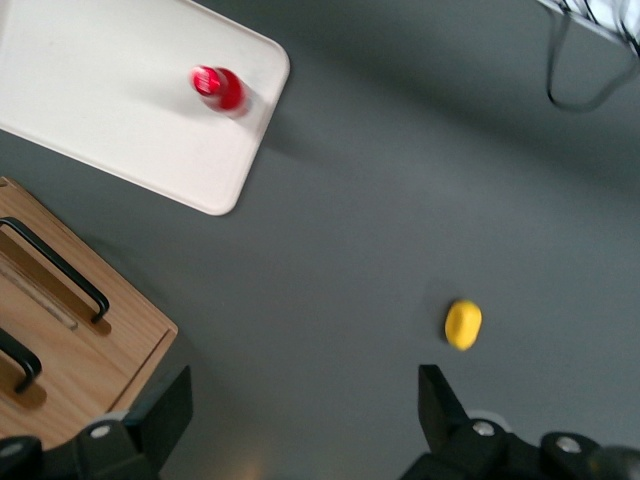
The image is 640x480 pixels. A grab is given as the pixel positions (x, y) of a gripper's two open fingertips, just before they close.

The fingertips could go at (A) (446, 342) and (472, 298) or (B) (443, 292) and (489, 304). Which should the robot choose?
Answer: A

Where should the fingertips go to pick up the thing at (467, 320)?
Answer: [[437, 321], [482, 322]]

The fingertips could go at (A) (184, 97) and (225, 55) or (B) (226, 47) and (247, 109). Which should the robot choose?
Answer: A

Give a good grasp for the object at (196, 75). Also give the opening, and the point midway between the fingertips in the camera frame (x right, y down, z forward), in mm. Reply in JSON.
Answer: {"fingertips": [[203, 111], [232, 68]], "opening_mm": 55, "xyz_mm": [-116, -163, 416]}

